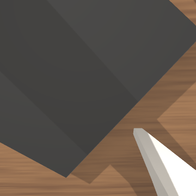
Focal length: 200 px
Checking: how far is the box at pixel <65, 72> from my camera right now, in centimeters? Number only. 18.0
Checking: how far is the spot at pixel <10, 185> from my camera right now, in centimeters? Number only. 26.6
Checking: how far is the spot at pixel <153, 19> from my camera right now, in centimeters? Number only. 16.8
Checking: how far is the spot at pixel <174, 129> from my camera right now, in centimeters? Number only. 24.7
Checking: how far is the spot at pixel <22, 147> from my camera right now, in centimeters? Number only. 21.1
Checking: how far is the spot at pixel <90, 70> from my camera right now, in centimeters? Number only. 18.1
